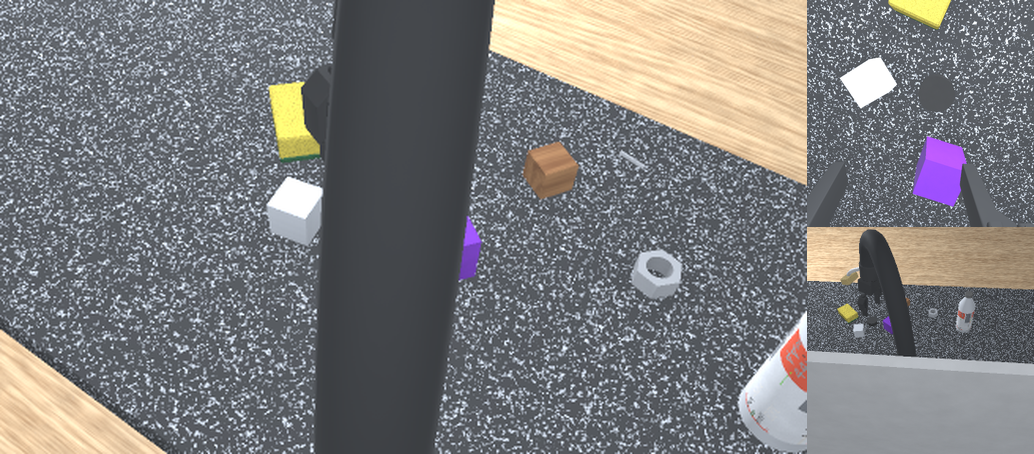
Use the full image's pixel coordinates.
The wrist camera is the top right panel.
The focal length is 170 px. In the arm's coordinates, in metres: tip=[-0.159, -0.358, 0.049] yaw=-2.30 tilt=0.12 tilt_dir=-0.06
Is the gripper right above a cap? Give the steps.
Cap: pixel (936, 93)
Going straight down, the gripper lands at: (917, 113)
Error right in the picture: about 0.024 m
Error up in the picture: about 0.033 m
Picture right, in the arm's axes = (cos(yaw), sin(yaw)) = (cos(-2.30), sin(-2.30)) = (-0.666, -0.746)
Picture up, in the arm's axes = (-sin(yaw), cos(yaw)) = (0.746, -0.666)
Move = error right * picture right + error up * picture up = 0.024 * (-0.666, -0.746) + 0.033 * (0.746, -0.666) = (0.009, -0.040) m
Goal = tip + move = (-0.159, -0.358) + (0.009, -0.040) = (-0.150, -0.398) m
Length of the move = sqrt(0.009^2 + (-0.040)^2) = 0.041 m
Lined up (within 0.02 m)? 0.041 >= 0.02, so no
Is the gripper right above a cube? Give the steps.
Cube: pixel (939, 171)
Going straight down, the gripper lands at: (917, 113)
Error right in the picture: about 0.029 m
Error up in the picture: about -0.049 m
Picture right, in the arm's axes = (cos(yaw), sin(yaw)) = (cos(-2.30), sin(-2.30)) = (-0.666, -0.746)
Picture up, in the arm's axes = (-sin(yaw), cos(yaw)) = (0.746, -0.666)
Move = error right * picture right + error up * picture up = 0.029 * (-0.666, -0.746) + (-0.049) * (0.746, -0.666) = (-0.056, 0.011) m
Goal = tip + move = (-0.159, -0.358) + (-0.056, 0.011) = (-0.215, -0.347) m
Length of the move = sqrt((-0.056)^2 + 0.011^2) = 0.057 m
Lined up (within 0.02 m)? 0.057 >= 0.02, so no
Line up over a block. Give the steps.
Block: pixel (869, 81)
Going straight down, the gripper lands at: (917, 113)
Error right in the picture: about -0.050 m
Error up in the picture: about 0.050 m
Picture right, in the arm's axes = (cos(yaw), sin(yaw)) = (cos(-2.30), sin(-2.30)) = (-0.666, -0.746)
Picture up, in the arm's axes = (-sin(yaw), cos(yaw)) = (0.746, -0.666)
Move = error right * picture right + error up * picture up = -0.050 * (-0.666, -0.746) + 0.050 * (0.746, -0.666) = (0.071, 0.004) m
Goal = tip + move = (-0.159, -0.358) + (0.071, 0.004) = (-0.088, -0.354) m
Length of the move = sqrt(0.071^2 + 0.004^2) = 0.071 m
Lined up before the move (within 0.02 m)? 0.071 >= 0.02, so no
